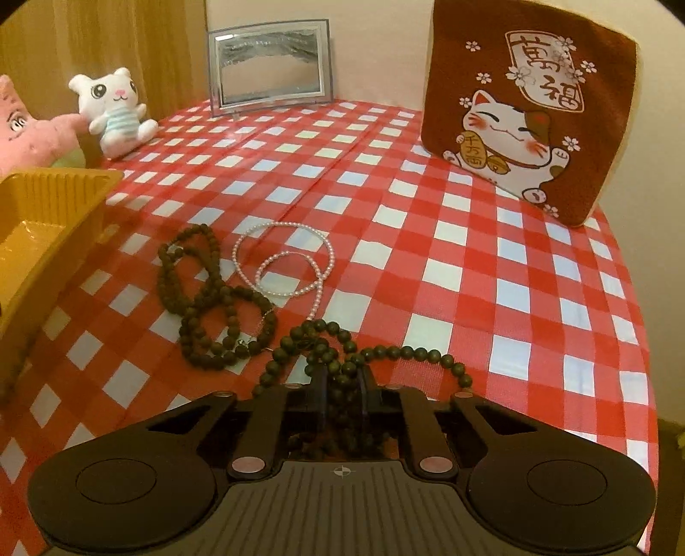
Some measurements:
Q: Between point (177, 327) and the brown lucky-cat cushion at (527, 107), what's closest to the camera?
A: Point (177, 327)
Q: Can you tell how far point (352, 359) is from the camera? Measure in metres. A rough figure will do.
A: 0.18 metres
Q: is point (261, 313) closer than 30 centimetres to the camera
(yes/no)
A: Yes
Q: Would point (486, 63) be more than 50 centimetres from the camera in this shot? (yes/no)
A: No
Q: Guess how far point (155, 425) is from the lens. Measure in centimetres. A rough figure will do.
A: 6 centimetres
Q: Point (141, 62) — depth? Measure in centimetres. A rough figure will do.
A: 41 centimetres
